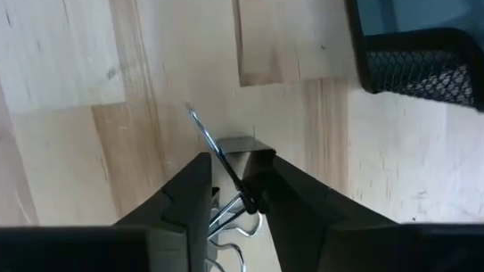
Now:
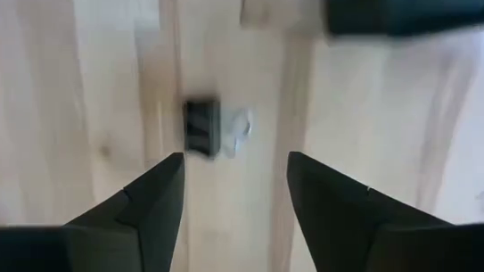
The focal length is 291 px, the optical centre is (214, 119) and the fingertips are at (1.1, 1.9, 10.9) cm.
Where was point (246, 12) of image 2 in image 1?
[245, 74]
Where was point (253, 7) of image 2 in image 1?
[255, 66]
